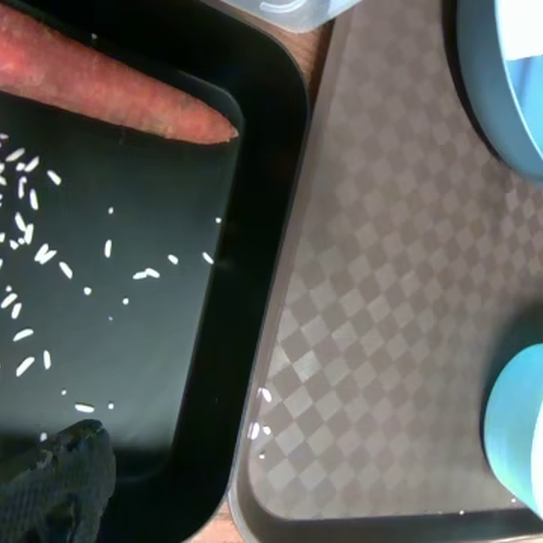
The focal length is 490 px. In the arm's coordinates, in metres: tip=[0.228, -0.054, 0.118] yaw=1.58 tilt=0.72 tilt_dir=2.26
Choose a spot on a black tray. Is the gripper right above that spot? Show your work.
Black tray: at (160, 355)
Going straight down, the gripper lands at: (164, 348)
Gap right in the image ~ -0.002 m
Gap up in the image ~ -0.003 m
Image right, in the arm's axes = (cos(yaw), sin(yaw)) = (cos(1.58), sin(1.58)) = (-0.009, 1.000)
Image up, in the arm's axes = (-sin(yaw), cos(yaw)) = (-1.000, -0.009)
Move = gap right * image right + gap up * image up = -0.002 * (-0.009, 1.000) + (-0.003) * (-1.000, -0.009) = (0.003, -0.002) m
New position = tip + move = (0.228, -0.054) + (0.003, -0.002) = (0.231, -0.056) m
Length of the move = sqrt(0.003**2 + (-0.002)**2) = 0.004 m
Lined up (within 0.02 m)? 0.004 < 0.02, so yes
